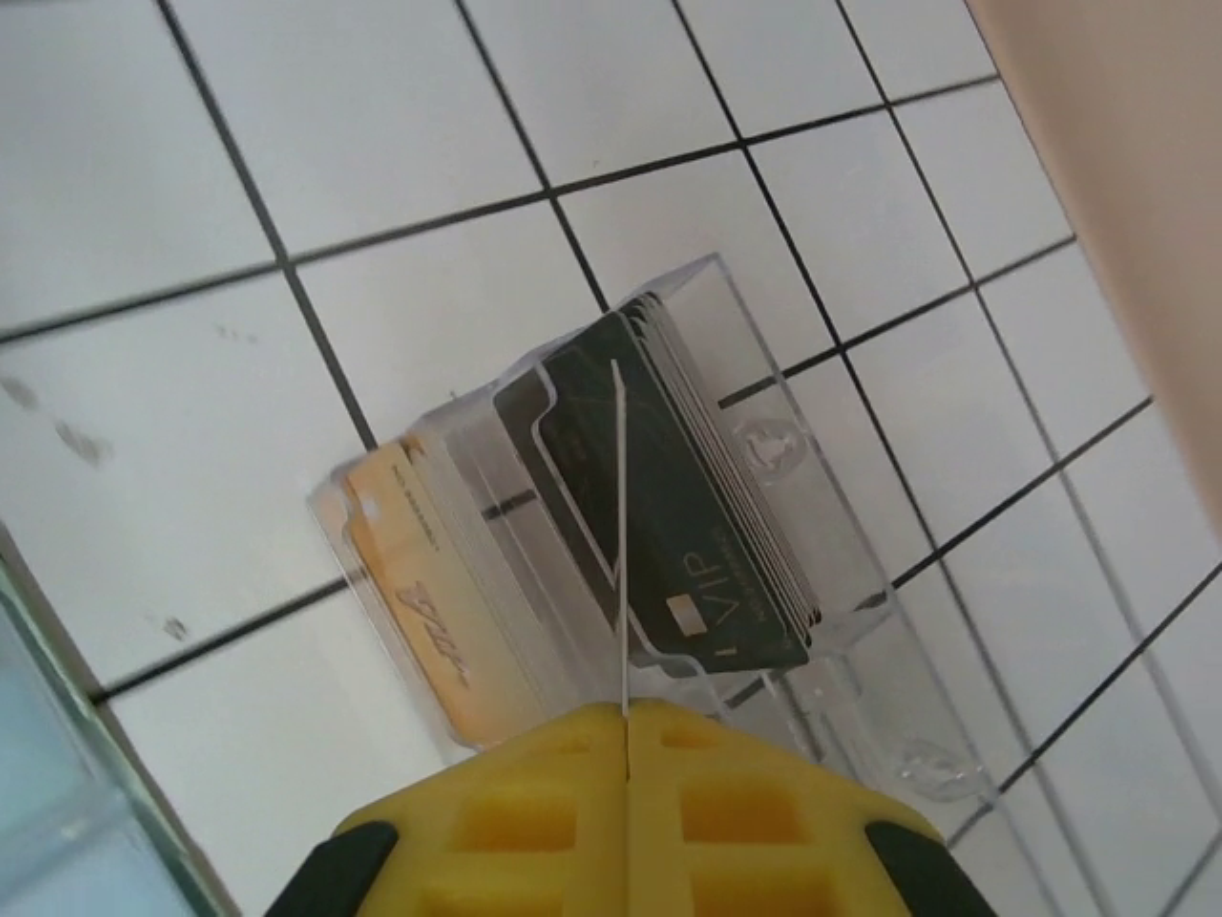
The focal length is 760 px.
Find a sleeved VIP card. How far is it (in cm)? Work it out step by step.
Position in the image: (718, 597)
Opposite edges: (567, 338), (740, 670)
Size in the image = sqrt((740 - 567)^2 + (670 - 338)^2) = 374 px
True size: about 9.4 cm
Depth = focal length * true size / size in the image = 760 * 9.4 / 374 = 19.1 cm
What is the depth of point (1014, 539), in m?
0.35
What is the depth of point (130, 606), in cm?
20.4
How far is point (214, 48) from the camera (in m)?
0.24
